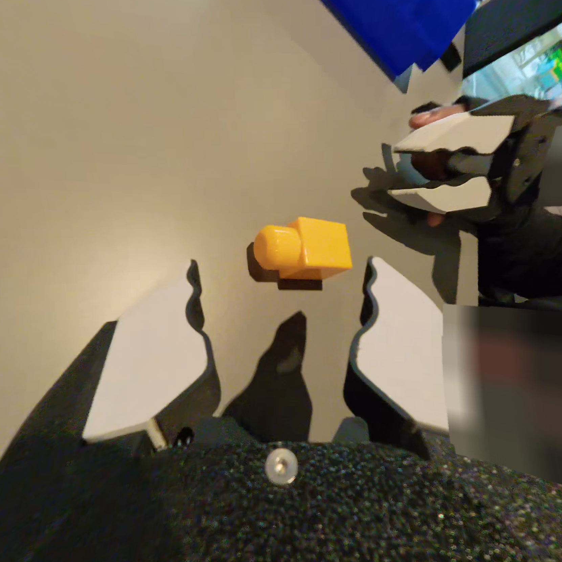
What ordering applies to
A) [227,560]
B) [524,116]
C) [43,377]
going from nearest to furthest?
[227,560] → [43,377] → [524,116]

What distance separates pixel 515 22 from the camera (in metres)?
0.711

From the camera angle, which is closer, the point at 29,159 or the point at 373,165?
the point at 29,159

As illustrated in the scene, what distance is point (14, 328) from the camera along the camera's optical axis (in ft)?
0.360

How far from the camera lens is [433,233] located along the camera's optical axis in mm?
309

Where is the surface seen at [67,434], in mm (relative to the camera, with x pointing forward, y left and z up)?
(58, 45, -33)

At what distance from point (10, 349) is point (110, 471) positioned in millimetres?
91

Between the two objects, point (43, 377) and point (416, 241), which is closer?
point (43, 377)

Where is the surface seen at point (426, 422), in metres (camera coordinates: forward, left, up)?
(0.061, -0.033, -0.032)

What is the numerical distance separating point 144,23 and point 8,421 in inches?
9.37

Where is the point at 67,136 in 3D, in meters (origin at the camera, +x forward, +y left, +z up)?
(0.140, 0.107, 0.073)

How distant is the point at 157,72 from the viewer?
17.9 cm

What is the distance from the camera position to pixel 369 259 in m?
0.127

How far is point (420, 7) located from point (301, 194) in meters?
0.300

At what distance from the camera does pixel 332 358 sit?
0.186 m

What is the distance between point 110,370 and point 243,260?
108mm

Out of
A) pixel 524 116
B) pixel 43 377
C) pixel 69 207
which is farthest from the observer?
pixel 524 116

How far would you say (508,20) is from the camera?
74.1 cm

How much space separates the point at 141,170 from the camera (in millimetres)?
155

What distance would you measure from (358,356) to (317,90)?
0.285 meters

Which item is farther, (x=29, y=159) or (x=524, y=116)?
(x=524, y=116)

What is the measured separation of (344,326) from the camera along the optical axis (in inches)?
7.85

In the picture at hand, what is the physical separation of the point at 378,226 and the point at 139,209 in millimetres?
203
